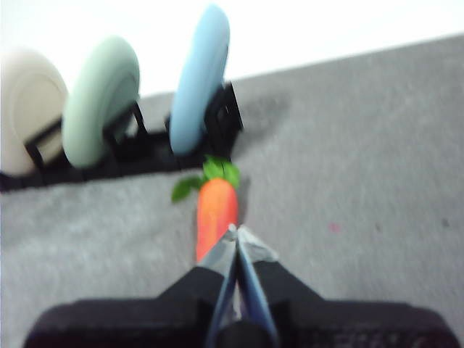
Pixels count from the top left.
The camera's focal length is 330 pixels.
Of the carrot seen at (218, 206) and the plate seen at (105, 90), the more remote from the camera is the plate.
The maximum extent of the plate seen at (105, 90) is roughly 17.5cm.
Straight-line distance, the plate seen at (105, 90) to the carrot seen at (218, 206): 23.0cm.
